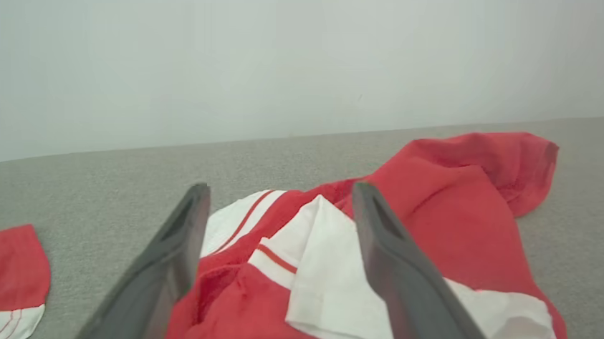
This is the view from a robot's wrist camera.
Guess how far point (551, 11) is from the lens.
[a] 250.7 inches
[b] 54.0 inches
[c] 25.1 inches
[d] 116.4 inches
c
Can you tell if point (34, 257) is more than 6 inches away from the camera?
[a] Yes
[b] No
a
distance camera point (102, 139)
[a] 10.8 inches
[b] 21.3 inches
b
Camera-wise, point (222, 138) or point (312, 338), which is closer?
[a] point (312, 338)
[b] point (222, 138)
a
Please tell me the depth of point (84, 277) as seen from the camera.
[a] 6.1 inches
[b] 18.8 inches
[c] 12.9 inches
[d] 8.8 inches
d
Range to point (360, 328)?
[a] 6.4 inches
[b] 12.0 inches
a
